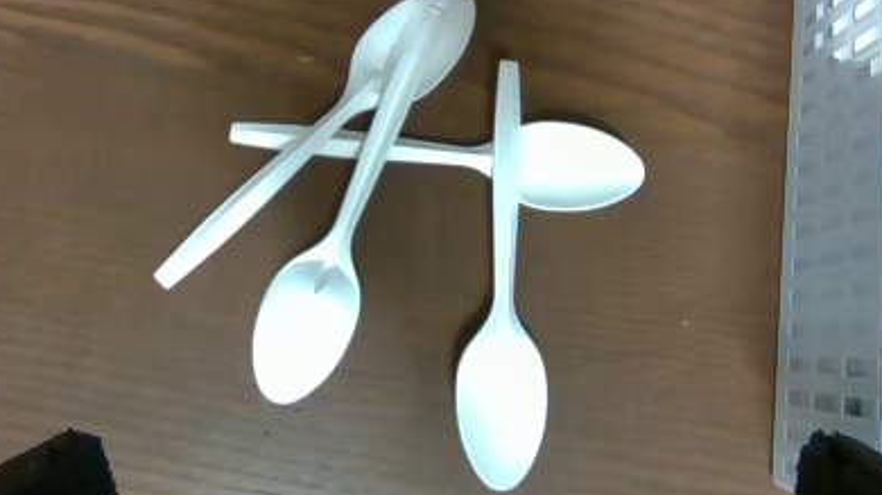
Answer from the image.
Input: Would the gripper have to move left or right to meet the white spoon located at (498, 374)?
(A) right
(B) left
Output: A
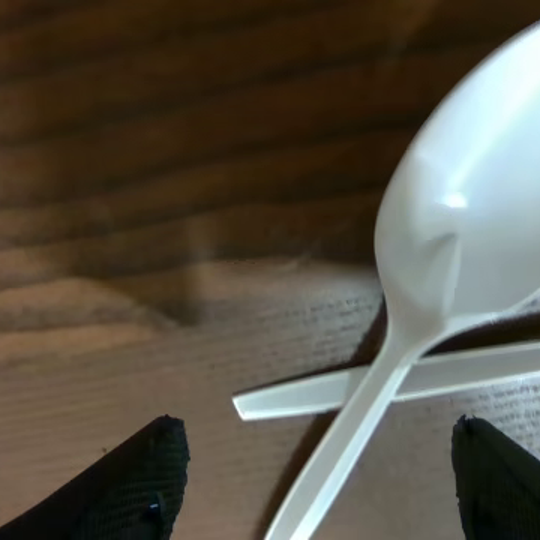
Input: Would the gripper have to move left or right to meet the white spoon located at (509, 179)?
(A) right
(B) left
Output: A
